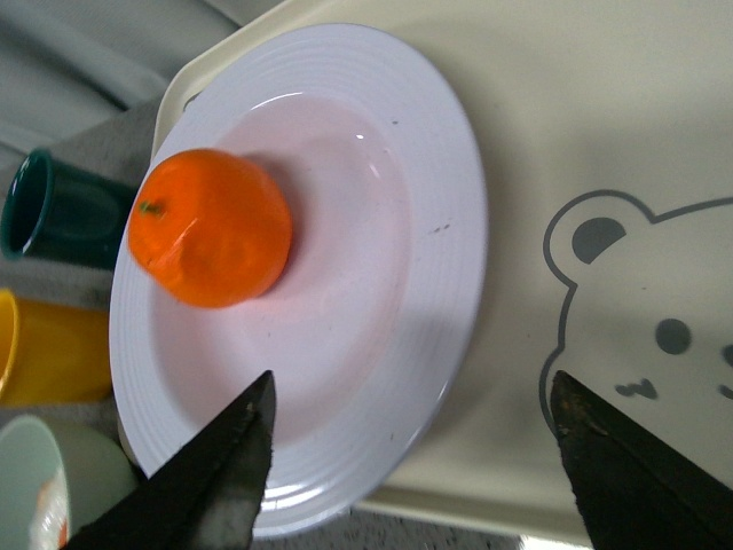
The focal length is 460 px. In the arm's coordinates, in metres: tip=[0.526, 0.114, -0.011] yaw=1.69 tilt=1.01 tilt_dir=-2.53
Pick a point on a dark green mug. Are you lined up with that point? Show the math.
Dark green mug: at (64, 212)
Where the gripper would land, going straight down: (508, 400)
Offset right in the image ≈ -0.238 m
Offset up in the image ≈ 0.110 m
Image right, in the arm's axes = (cos(yaw), sin(yaw)) = (cos(1.69), sin(1.69)) = (-0.119, 0.993)
Image up, in the arm's axes = (-sin(yaw), cos(yaw)) = (-0.993, -0.119)
Move = offset right · image right + offset up · image up = -0.238 · (-0.119, 0.993) + 0.110 · (-0.993, -0.119) = (-0.081, -0.249) m
Goal = tip + move = (0.526, 0.114) + (-0.081, -0.249) = (0.445, -0.135) m
Distance to move = √((-0.081)² + (-0.249)²) = 0.262 m
Lined up (within 0.02 m)? 0.262 ≥ 0.02, so no
